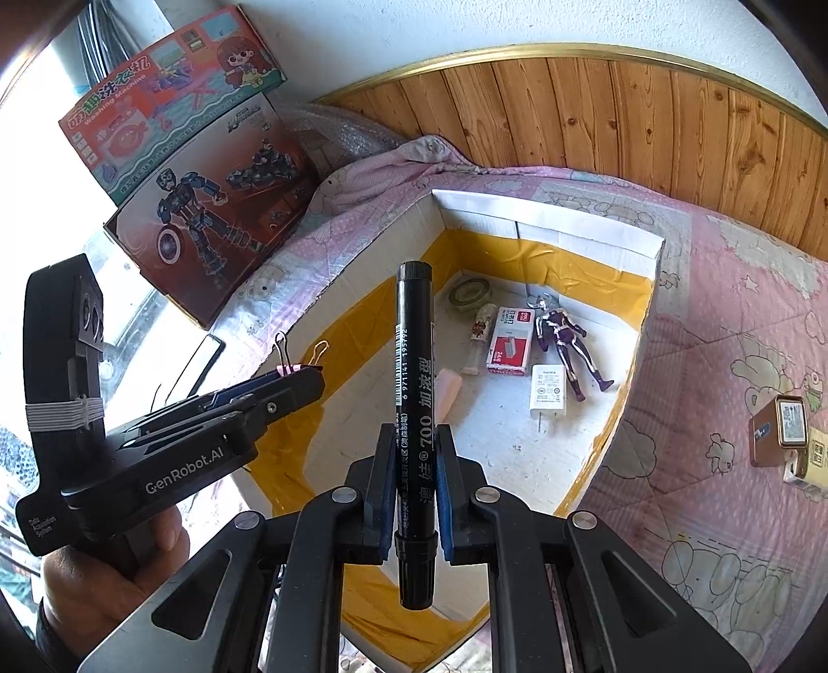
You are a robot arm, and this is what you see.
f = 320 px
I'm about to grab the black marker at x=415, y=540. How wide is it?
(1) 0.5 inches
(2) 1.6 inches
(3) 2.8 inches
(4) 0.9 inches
(1)

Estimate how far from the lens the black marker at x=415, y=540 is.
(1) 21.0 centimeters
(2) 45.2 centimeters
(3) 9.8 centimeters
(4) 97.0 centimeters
(3)

